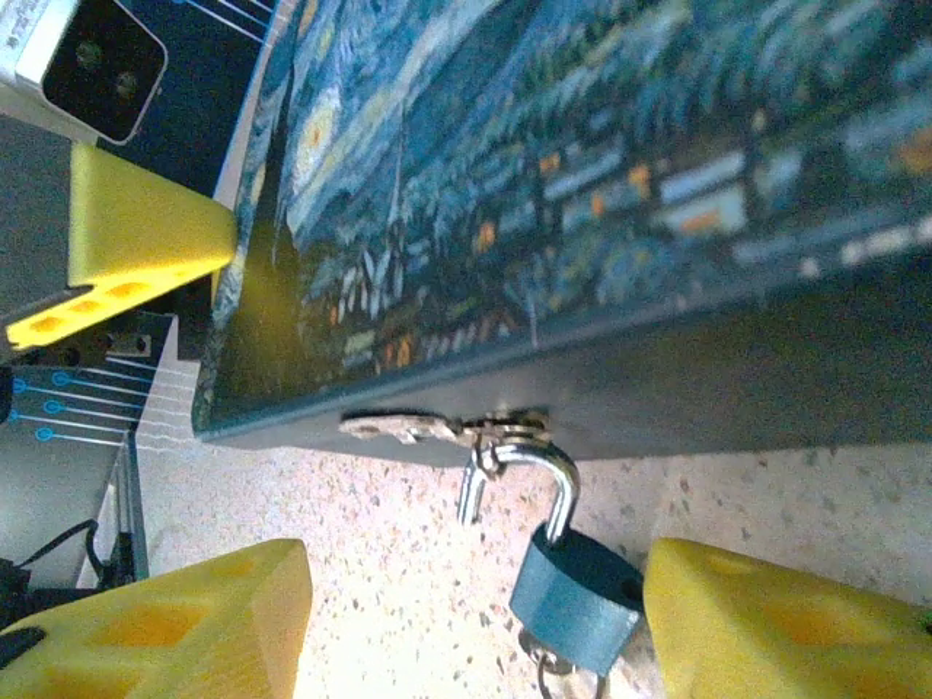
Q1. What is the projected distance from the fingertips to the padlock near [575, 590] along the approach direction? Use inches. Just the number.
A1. 0.2

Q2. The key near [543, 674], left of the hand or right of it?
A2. right

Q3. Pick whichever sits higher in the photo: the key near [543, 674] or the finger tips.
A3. the finger tips

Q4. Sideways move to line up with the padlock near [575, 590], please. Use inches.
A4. right 0.7

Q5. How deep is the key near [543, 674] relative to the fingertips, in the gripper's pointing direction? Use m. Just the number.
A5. 0.017

